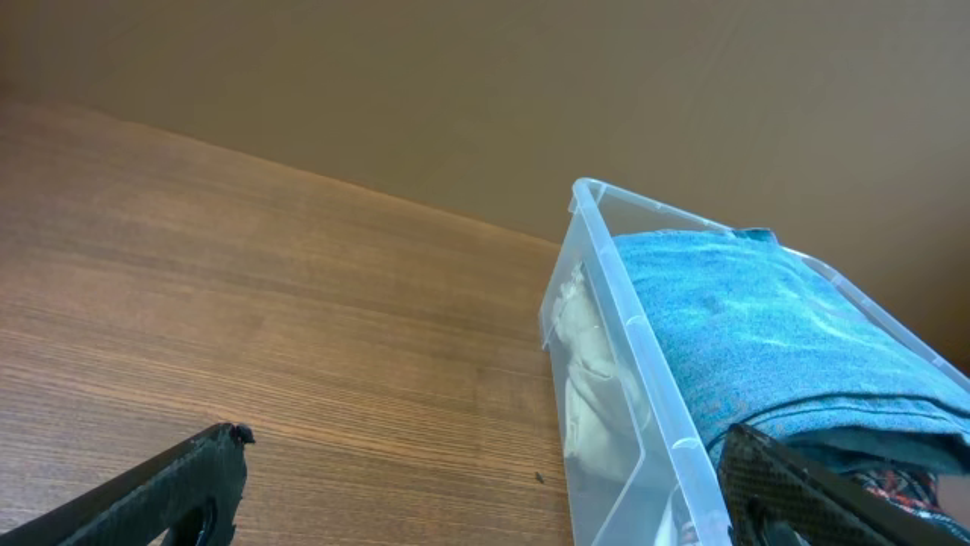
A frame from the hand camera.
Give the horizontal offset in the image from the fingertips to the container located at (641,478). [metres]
0.068 m to the right.

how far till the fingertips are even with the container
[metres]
Around 0.082 m to go.

